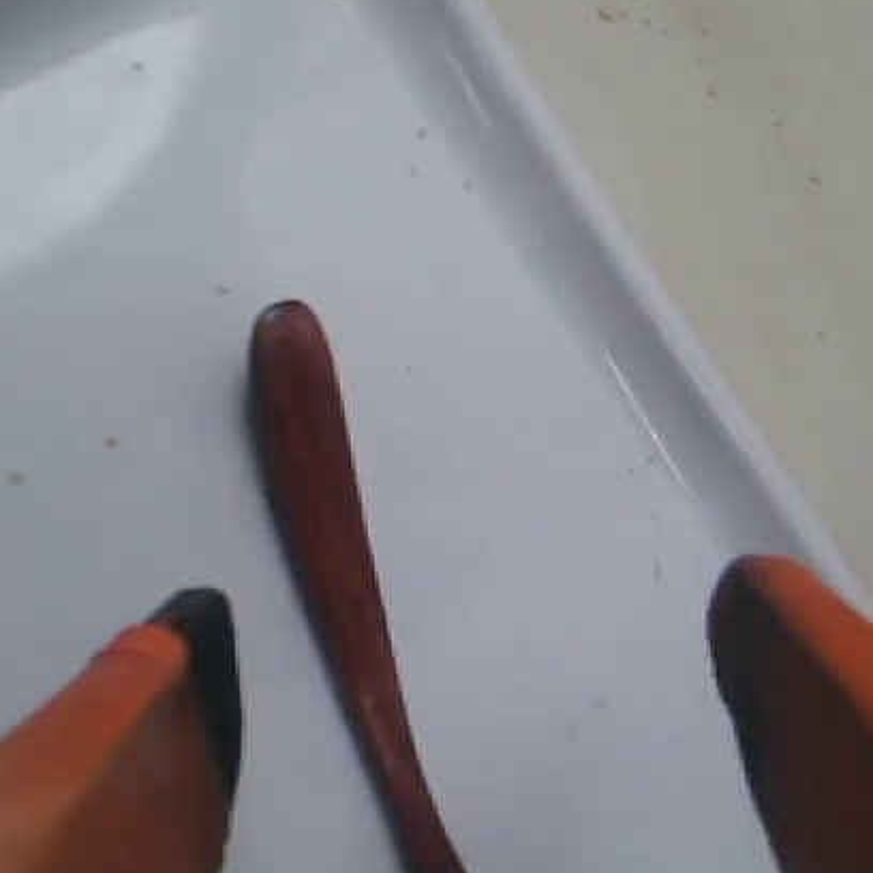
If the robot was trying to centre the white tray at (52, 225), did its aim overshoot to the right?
yes

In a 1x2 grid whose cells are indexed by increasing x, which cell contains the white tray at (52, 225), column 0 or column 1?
column 0

